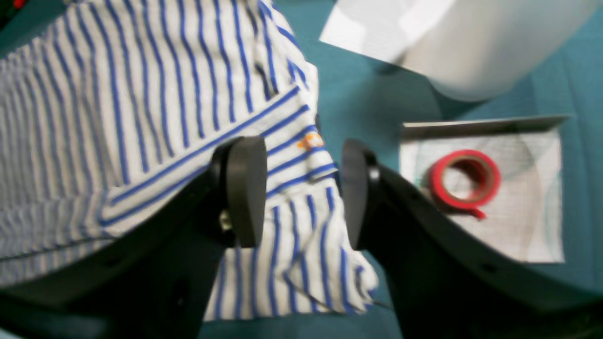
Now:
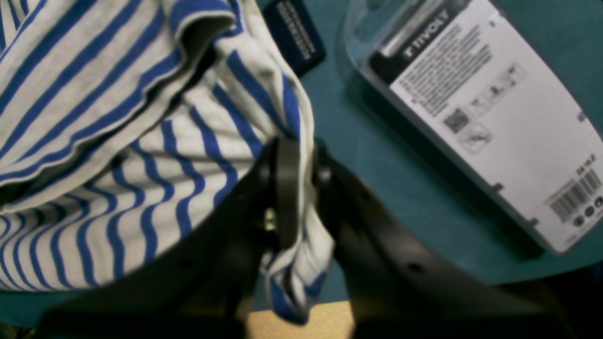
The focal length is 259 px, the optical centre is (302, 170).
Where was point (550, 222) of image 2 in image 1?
out of view
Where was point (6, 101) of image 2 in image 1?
out of view
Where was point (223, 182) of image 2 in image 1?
out of view
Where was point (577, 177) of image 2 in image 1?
out of view
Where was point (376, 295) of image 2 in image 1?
on the gripper
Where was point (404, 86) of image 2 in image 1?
out of view
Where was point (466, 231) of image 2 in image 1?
out of view
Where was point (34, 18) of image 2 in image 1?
out of view
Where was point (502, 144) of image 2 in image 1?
out of view
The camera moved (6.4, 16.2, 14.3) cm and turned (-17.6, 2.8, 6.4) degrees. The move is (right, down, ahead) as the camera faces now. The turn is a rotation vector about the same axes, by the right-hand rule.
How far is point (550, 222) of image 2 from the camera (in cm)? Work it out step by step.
In image 1: out of view, so can't triangulate
Depth: about 11.2 cm
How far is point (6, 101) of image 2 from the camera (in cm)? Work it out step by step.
In image 1: out of view, so can't triangulate
Depth: about 11.4 cm
